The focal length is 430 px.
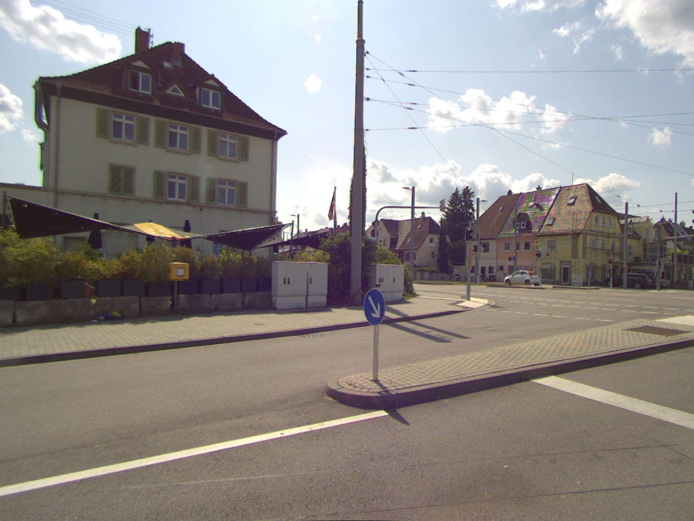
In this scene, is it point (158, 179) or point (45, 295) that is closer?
point (45, 295)

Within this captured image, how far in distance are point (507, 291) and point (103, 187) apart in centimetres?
2327

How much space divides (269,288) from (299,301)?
1069 millimetres

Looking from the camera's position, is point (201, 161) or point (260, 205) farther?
point (260, 205)

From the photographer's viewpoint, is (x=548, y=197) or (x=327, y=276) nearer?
(x=327, y=276)

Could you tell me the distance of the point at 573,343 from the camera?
7.00m

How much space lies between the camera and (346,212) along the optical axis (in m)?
18.7

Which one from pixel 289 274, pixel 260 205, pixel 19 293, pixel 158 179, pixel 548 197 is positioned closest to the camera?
pixel 19 293

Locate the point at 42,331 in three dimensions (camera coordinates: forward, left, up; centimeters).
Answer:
(885, 623, -139)

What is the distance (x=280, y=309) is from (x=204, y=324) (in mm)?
3465

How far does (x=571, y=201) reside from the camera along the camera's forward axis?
5455 centimetres

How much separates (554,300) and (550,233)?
132 ft

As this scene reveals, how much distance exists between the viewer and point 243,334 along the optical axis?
9154 millimetres

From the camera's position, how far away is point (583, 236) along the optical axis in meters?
51.3

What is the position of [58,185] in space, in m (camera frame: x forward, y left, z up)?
(23.52, 15.64, 3.90)

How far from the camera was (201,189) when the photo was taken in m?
27.6

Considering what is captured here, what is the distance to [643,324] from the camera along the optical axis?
9588 millimetres

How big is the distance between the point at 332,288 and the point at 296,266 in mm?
2155

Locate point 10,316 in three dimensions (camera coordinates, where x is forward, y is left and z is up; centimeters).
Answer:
(1009, 783, -127)

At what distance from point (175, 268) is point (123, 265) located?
1.28 meters

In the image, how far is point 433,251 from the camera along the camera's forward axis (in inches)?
2701

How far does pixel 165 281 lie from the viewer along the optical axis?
12.0 m

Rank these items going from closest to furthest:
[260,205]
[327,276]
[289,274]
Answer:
[289,274]
[327,276]
[260,205]
